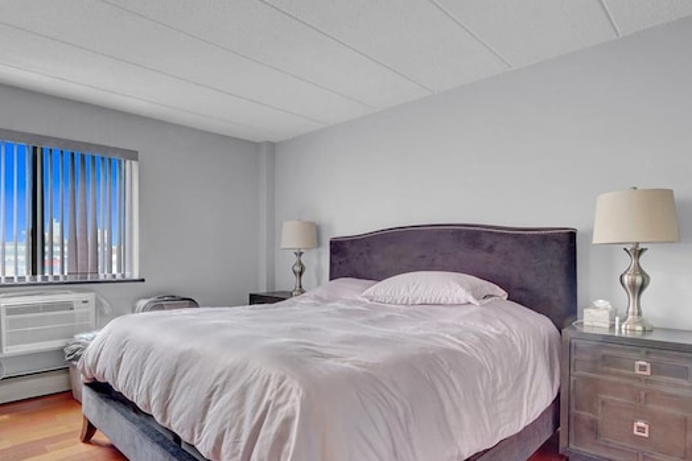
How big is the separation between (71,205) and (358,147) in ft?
7.99

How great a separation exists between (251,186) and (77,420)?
270cm

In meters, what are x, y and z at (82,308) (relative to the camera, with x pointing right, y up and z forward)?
(-2.07, -0.61, 3.35)

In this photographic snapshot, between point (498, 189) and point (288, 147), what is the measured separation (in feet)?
7.81

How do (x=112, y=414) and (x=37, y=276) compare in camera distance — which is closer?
(x=112, y=414)

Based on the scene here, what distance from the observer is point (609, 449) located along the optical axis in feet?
6.87

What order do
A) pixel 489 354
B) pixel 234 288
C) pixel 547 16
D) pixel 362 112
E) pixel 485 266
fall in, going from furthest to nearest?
pixel 234 288 > pixel 362 112 > pixel 485 266 > pixel 547 16 > pixel 489 354

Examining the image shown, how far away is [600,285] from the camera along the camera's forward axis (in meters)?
2.61

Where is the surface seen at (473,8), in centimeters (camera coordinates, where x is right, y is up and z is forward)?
(62, 109, 220)

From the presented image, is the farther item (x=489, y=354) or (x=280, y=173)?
(x=280, y=173)

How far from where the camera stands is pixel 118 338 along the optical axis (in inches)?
83.7

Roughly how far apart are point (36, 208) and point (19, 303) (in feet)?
2.39

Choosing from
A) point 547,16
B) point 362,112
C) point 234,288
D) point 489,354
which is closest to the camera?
point 489,354

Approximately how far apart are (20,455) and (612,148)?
368cm

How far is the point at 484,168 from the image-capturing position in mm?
3140

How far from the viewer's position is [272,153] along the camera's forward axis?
15.8ft

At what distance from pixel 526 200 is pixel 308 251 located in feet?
7.17

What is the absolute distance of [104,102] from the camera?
3.43m

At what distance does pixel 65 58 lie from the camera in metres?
2.63

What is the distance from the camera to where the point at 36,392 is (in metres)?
3.14

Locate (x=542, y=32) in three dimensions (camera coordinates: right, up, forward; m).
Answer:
(1.06, 1.08, 2.47)

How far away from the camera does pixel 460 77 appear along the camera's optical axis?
307 cm
